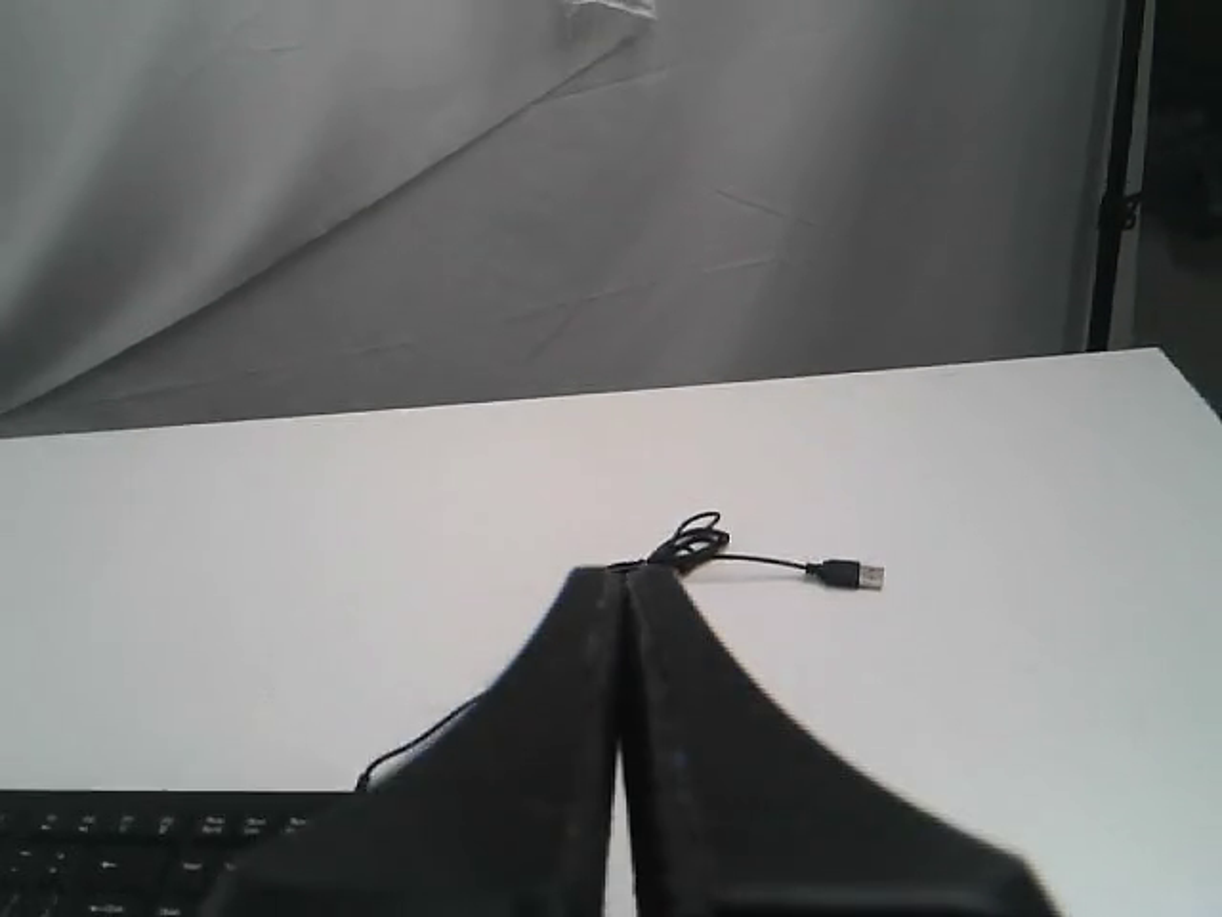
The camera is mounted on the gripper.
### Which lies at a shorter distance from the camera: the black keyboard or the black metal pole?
The black keyboard

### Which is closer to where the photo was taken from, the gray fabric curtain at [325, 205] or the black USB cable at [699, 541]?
The black USB cable

